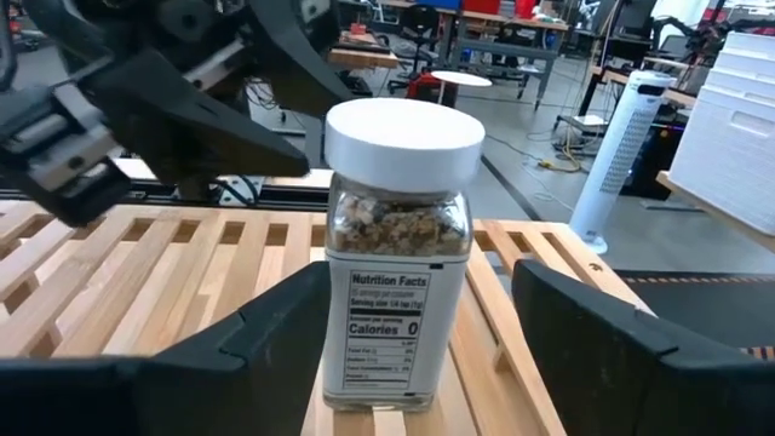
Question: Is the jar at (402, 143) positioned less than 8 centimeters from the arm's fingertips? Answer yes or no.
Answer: Yes

